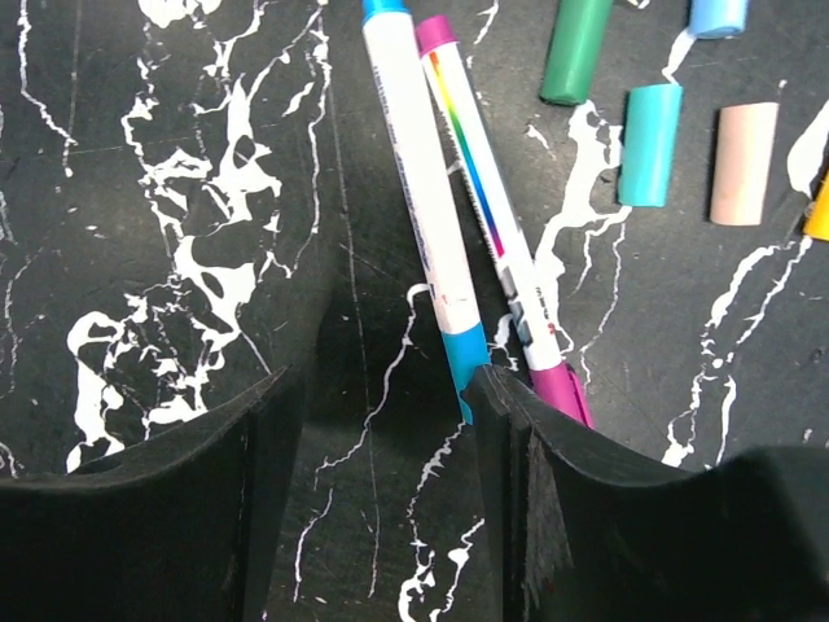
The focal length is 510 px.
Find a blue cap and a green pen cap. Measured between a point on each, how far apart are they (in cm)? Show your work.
Blue cap: at (654, 104), depth ≈ 12.8 cm
Green pen cap: at (583, 42), depth ≈ 12.5 cm
Offset in the image plane ≈ 2.4 cm
Depth offset = 12.8 - 12.5 = 0.3 cm
Total distance = √(offset in the image plane² + depth offset²) = √(2.4² + 0.3²) = 2.4 cm
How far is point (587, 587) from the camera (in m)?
0.065
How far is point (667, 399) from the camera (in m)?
0.158
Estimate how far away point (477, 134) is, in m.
0.135
